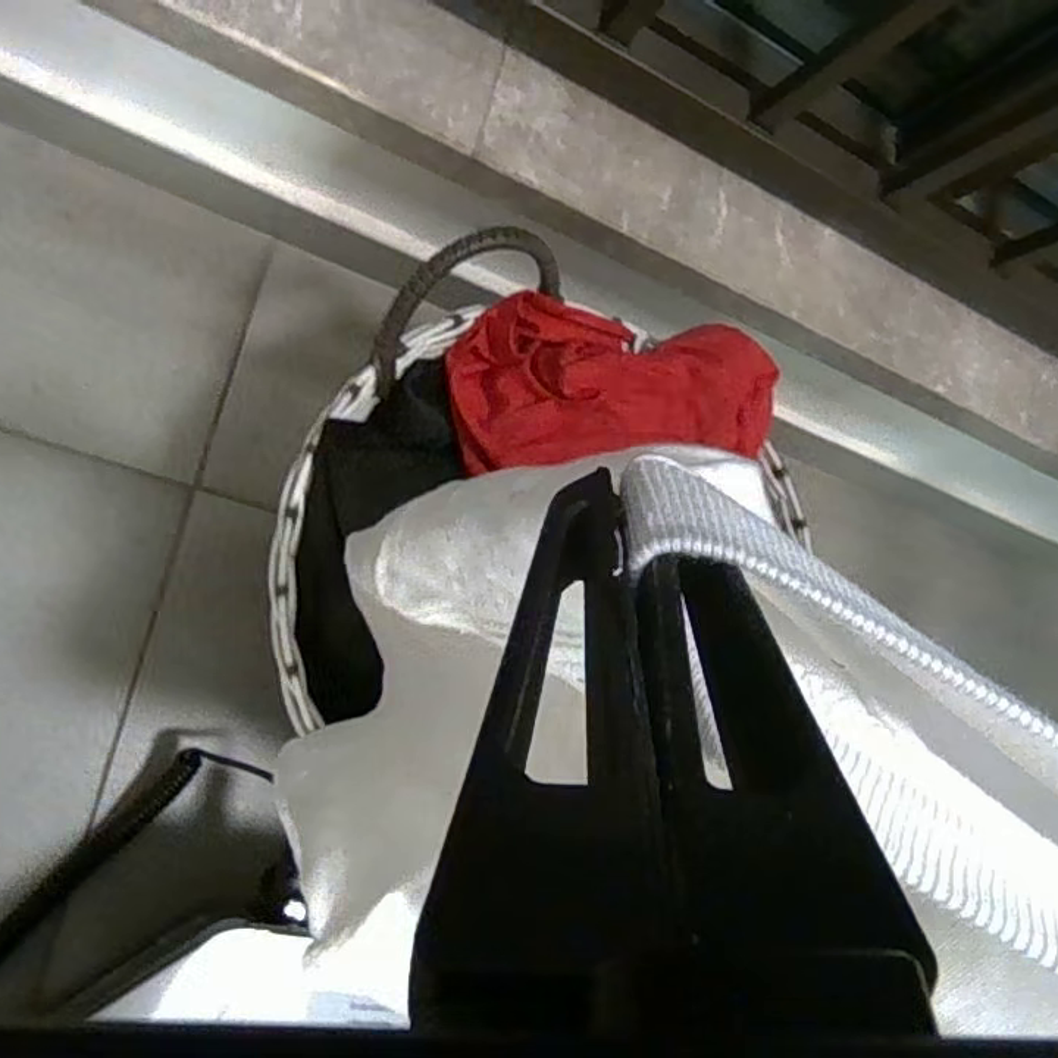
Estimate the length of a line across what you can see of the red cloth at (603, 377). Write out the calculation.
Real size ≈ 20.8 cm
Endpoints: (448, 387), (775, 366)
Size in the image = √((775 - 448)² + (387 - 366)²) = 328 px
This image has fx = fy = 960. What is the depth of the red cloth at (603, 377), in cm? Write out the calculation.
Depth = focal length × real size / size in the image = 960 × 20.8 / 328 = 60.9 cm
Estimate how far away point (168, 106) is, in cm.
72.8
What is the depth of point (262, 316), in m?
0.870
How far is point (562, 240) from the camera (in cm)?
74.8
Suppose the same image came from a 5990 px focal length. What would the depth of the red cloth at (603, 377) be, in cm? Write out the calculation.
Depth = focal length × real size / size in the image = 5990 × 20.8 / 328 = 379.9 cm
